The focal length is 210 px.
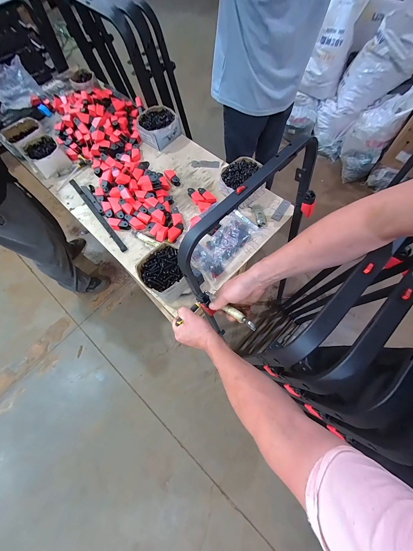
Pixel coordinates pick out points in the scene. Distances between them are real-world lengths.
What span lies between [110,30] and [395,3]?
62.58 inches

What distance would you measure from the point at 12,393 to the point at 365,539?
5.768 ft

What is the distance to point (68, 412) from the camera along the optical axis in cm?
121.2

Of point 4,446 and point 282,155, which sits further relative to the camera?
point 4,446

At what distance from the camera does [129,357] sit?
1.318 metres

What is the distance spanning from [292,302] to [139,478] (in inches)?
50.88

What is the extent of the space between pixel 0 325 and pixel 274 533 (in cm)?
205.6

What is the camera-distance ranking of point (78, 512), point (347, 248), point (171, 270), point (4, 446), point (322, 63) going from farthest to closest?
point (322, 63), point (4, 446), point (78, 512), point (171, 270), point (347, 248)

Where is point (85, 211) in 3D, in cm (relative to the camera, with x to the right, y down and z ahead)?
(-47.8, -24.7, 86.5)

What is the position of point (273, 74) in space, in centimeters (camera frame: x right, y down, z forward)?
(26.3, -78.0, 87.5)

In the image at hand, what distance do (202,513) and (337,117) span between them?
8.982 feet

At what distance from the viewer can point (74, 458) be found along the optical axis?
1.103 m

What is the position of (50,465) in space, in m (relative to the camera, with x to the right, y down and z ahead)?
(-0.829, 1.019, 1.092)

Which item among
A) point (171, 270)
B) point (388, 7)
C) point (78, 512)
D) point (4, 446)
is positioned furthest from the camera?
point (388, 7)

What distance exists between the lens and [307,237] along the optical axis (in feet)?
1.279

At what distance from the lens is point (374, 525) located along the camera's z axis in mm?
169

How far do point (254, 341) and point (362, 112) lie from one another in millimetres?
1876

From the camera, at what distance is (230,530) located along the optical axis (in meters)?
0.977

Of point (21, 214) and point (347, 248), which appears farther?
point (21, 214)

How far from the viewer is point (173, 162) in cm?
95.5

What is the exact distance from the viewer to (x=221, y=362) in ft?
1.413

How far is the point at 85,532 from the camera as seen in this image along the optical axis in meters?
0.970

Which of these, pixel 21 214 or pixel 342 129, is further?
pixel 342 129
